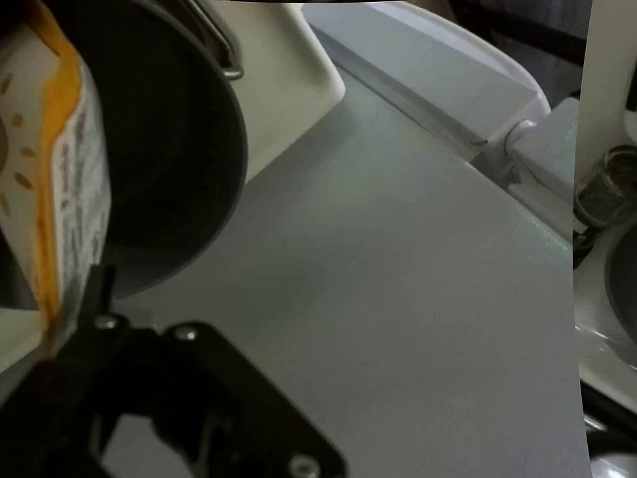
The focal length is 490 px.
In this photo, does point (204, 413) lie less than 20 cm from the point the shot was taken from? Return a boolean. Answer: true
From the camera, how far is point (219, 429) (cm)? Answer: about 9.3 cm
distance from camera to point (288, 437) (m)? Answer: about 0.086 m
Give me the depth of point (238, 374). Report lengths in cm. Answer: about 10.0 cm
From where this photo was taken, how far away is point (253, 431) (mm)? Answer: about 87 mm
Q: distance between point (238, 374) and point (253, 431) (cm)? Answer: about 1.6 cm
